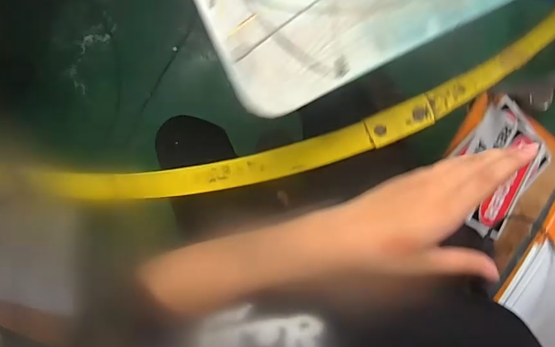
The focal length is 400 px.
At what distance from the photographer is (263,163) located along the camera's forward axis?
1.893ft

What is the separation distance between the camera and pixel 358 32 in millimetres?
405

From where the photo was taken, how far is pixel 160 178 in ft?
1.969

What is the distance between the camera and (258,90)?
1.372 feet

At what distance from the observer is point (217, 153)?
920 mm
